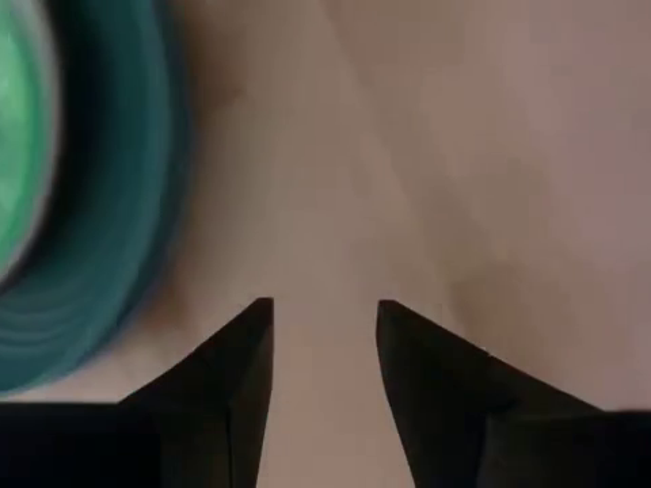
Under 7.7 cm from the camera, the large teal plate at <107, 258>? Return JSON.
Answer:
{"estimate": false}
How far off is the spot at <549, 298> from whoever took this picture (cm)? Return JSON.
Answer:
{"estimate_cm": 15.1}
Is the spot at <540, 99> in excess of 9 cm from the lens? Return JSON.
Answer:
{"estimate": true}
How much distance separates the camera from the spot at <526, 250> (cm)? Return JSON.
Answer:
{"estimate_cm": 15.2}
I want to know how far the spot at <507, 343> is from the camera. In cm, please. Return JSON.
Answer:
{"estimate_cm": 15.5}
